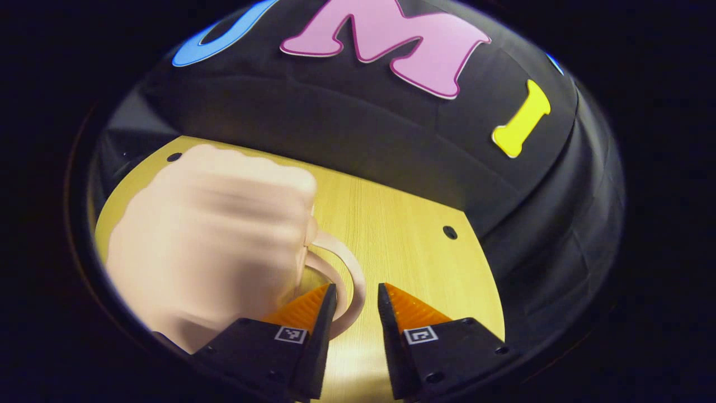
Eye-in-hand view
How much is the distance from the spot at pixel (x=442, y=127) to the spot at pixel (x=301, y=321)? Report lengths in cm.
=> Just about 43.4 cm.
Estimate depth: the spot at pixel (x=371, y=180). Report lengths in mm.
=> Somewhere near 500 mm.
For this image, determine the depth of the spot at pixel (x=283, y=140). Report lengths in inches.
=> Around 15.4 in.
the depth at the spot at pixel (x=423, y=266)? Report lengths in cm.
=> 35.8 cm or so.
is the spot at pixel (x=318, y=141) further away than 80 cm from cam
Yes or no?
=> No
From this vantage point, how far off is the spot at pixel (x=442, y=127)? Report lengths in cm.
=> 33.3 cm.
